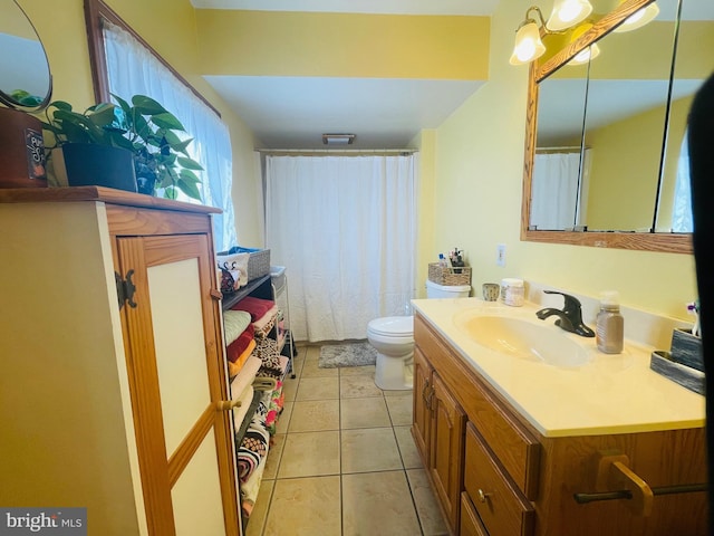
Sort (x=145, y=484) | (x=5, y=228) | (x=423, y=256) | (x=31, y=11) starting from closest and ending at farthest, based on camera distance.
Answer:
1. (x=5, y=228)
2. (x=145, y=484)
3. (x=31, y=11)
4. (x=423, y=256)

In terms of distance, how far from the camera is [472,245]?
195 centimetres

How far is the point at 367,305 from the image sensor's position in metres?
2.87

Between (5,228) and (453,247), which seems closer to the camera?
(5,228)

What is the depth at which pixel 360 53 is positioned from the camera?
1.62 meters

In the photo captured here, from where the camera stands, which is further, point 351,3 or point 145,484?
point 351,3

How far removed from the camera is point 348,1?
4.96 ft

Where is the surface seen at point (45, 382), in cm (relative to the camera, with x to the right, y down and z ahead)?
(-53, 20, 48)

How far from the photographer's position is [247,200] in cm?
236

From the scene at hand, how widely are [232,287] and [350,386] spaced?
4.42 feet

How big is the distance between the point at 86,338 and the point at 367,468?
1449 mm

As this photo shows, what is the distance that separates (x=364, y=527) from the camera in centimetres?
119

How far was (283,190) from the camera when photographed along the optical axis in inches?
104

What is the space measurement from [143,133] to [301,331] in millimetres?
2428

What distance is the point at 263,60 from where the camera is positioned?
1.60 m

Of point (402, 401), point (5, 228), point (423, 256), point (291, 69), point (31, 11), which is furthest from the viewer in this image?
point (423, 256)

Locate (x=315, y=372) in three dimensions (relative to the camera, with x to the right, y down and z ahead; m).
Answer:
(-0.36, 0.89, 2.42)

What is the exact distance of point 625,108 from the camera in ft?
3.04

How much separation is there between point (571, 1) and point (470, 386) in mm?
1410

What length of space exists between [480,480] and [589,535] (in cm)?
27

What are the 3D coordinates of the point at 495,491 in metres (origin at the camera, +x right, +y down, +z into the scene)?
(0.35, 0.57, 0.72)

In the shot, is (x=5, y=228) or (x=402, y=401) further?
(x=402, y=401)

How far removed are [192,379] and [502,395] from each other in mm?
789
